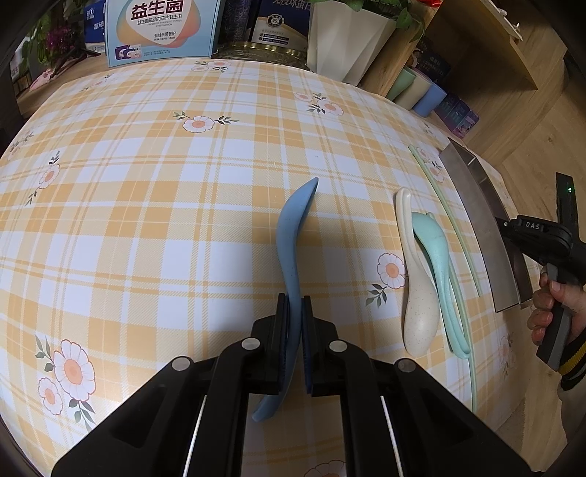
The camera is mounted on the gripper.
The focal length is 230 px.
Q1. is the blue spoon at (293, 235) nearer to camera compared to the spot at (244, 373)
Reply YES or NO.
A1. NO

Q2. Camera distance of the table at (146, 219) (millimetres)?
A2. Somewhere near 128 mm.

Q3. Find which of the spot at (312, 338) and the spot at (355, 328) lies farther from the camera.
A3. My answer is the spot at (355, 328).

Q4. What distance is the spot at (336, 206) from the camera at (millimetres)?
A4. It's roughly 177 mm from the lens.

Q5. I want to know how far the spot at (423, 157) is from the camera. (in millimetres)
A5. About 278 mm from the camera.

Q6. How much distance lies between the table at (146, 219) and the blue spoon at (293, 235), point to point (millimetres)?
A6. Roughly 100 mm in a straight line.

